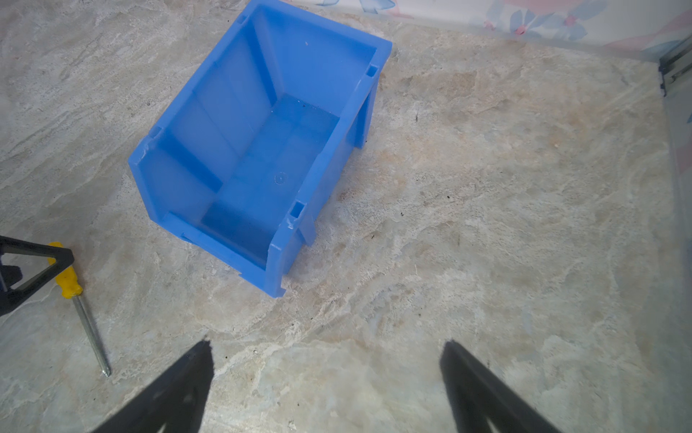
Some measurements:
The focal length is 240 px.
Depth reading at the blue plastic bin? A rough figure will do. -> I'd say 318 mm.
